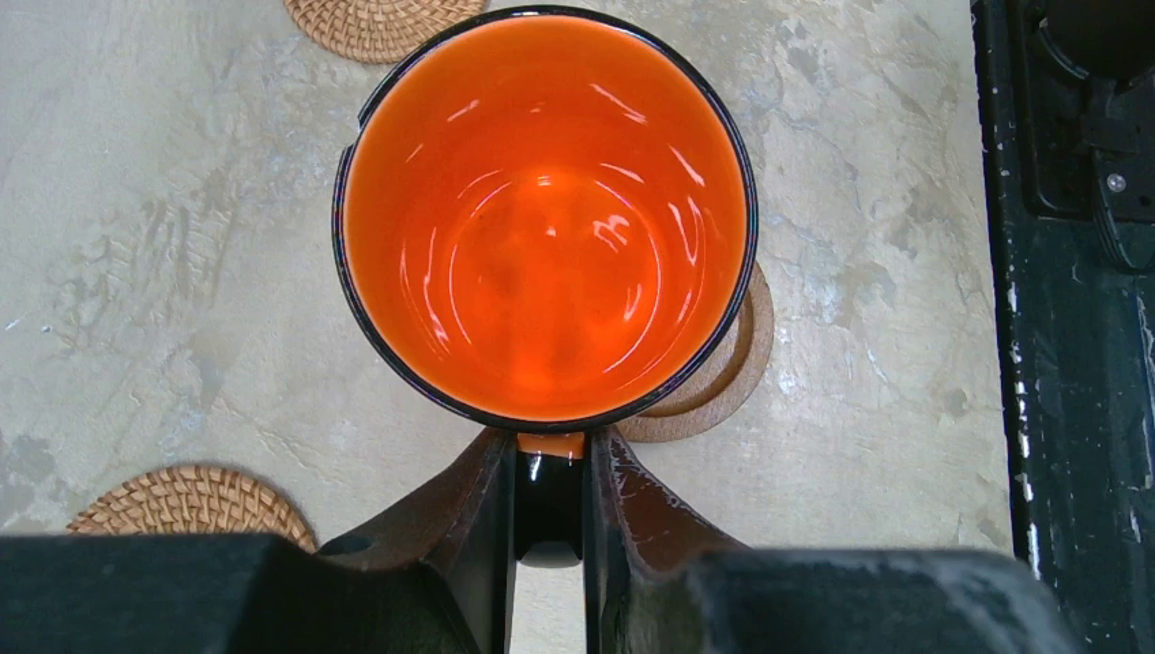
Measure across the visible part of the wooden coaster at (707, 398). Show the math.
Actual span ≈ 7.9 cm
Opposite edges: (656, 442), (771, 309)
Span in pixels = √((771 − 656)² + (442 − 309)²) = 176 px
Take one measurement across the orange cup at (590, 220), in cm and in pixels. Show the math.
Actual span ≈ 8.3 cm
Opposite edges: (334, 220), (756, 220)
Span in pixels = 756 − 334 = 422 px
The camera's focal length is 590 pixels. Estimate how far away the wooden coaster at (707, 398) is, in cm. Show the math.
Distance = focal length × actual span / span in pixels = 590 × 7.9 / 176 = 26.5 cm
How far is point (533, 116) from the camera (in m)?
0.136
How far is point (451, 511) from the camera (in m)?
0.085
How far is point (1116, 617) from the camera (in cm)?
24.8
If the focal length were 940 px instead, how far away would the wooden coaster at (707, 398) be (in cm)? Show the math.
Distance = focal length × actual span / span in pixels = 940 × 7.9 / 176 = 42.2 cm
